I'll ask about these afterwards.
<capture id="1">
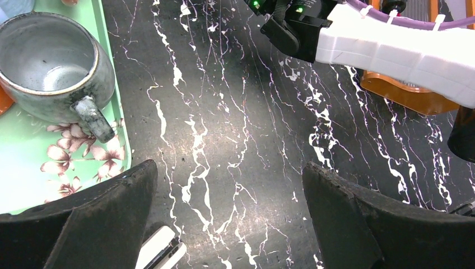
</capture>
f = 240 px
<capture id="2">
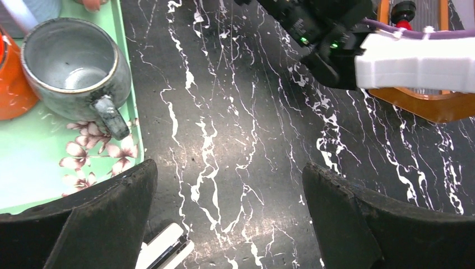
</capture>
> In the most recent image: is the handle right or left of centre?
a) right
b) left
b
